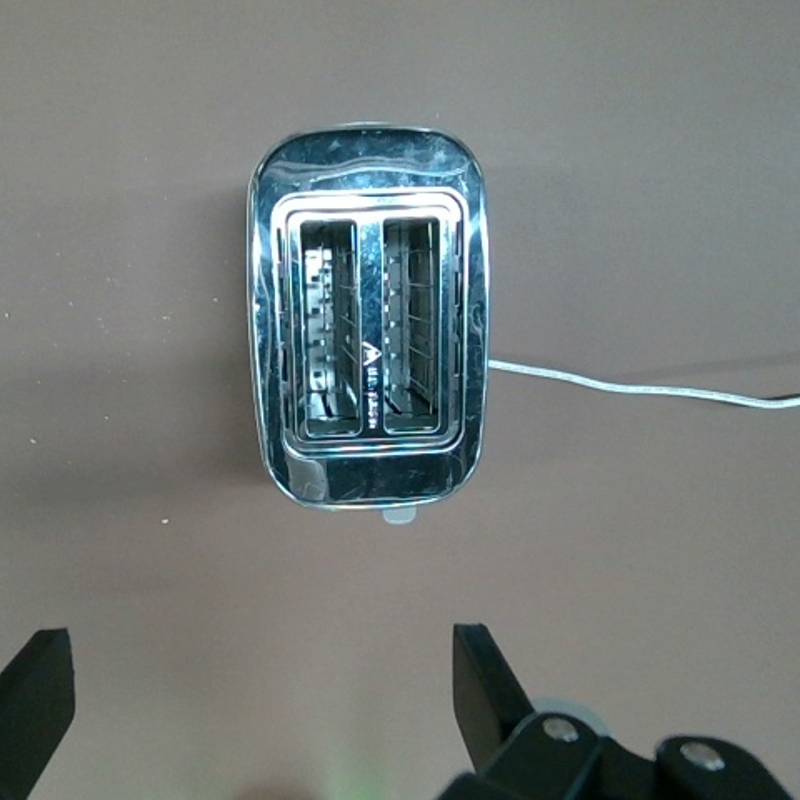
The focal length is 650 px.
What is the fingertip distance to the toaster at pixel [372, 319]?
About 0.28 m straight-line.
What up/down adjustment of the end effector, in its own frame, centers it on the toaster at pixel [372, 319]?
Go 0.08 m up.
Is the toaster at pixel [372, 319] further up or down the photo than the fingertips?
The toaster at pixel [372, 319] is further up in the photo.
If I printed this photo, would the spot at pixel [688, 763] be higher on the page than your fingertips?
No.
